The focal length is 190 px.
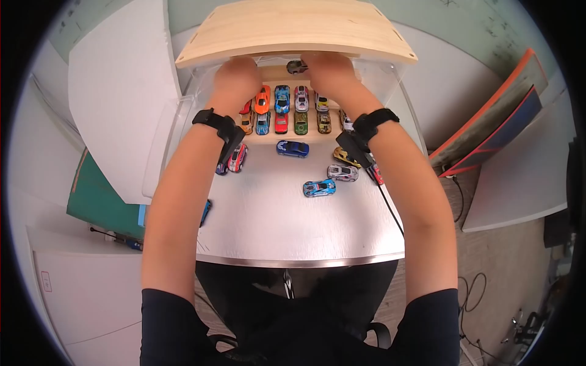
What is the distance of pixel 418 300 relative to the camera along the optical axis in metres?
0.156

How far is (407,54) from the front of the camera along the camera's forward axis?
170mm

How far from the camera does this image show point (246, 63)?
276mm

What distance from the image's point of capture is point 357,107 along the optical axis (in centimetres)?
23.6

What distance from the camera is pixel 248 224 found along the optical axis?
0.401 metres

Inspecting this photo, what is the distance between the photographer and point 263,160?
0.400 m

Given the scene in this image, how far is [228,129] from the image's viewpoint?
260mm

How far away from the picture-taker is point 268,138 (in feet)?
1.321

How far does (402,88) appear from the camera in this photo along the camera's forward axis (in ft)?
1.510

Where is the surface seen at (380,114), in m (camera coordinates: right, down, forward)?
(0.116, -0.093, 0.220)
